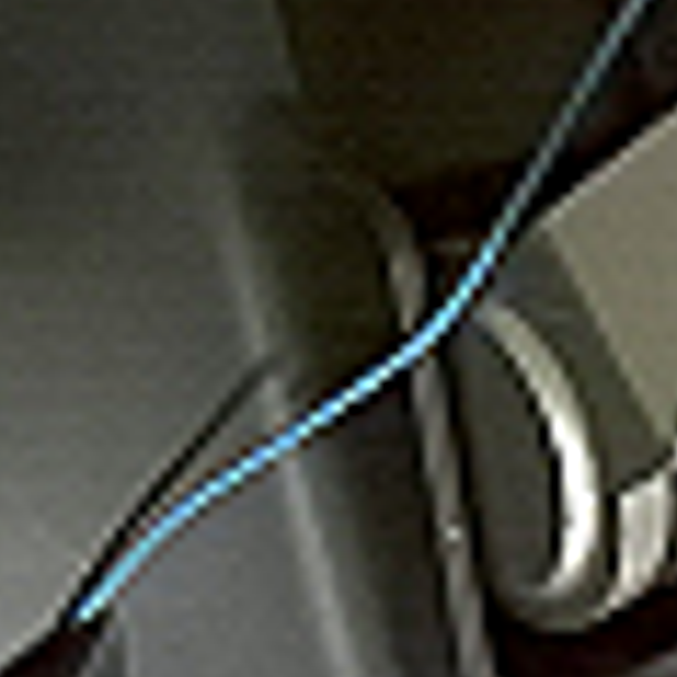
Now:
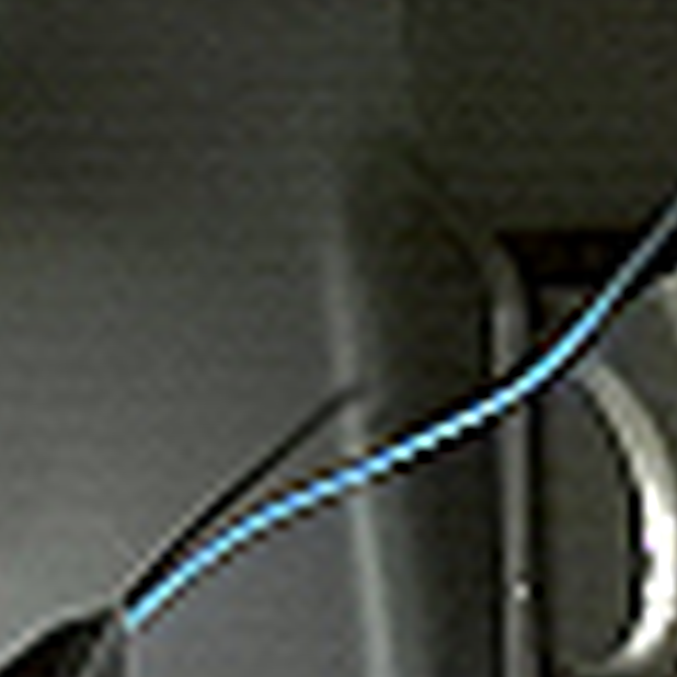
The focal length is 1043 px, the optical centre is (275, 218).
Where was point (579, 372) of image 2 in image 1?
[479, 316]
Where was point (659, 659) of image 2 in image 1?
[588, 577]
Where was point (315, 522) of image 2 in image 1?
[250, 495]
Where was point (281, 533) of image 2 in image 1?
[219, 510]
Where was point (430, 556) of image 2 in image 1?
[365, 508]
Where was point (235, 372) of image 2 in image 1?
[149, 361]
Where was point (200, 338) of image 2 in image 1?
[109, 333]
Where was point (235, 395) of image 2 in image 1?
[152, 384]
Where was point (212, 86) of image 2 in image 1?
[84, 81]
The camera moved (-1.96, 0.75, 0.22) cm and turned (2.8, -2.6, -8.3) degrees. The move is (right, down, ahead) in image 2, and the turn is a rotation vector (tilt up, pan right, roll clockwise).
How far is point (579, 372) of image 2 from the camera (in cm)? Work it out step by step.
Match in image 1: (479, 316)
Lens distortion: small
Corrected for the turn = (479, 316) rotated by (-2.8, 2.6, 8.3) degrees = (510, 401)
Disparity in x = 510 - 579 = -69 px
Pixels from centre = 510 - 275 = 235 px
Depth = (focal length × move right - pixels from centre × move ahead) / disparity = (1043 × (-1.96) - 235 × 0.22) / (-69) = (-2044.28 - 51.7) / (-69) = -2095.98 / (-69) = 30.4 cm
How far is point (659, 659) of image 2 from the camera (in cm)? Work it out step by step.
Match in image 1: (588, 577)
Lens distortion: small
Corrected for the turn = (588, 577) rotated by (-2.8, 2.6, 8.3) degrees = (586, 687)
Disparity in x = 586 - 659 = -73 px
Pixels from centre = 586 - 275 = 311 px
Depth = (focal length × move right - pixels from centre × move ahead) / disparity = (1043 × (-1.96) - 311 × 0.22) / (-73) = (-2044.28 - 68.42) / (-73) = -2112.7 / (-73) = 28.9 cm
